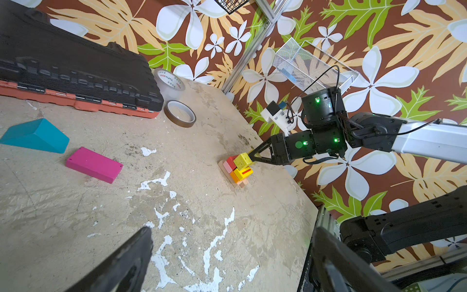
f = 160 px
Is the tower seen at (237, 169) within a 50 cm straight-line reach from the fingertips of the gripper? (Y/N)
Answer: Y
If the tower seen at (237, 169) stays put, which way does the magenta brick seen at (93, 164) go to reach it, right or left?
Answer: right
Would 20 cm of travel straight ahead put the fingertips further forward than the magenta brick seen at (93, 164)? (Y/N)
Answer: Y
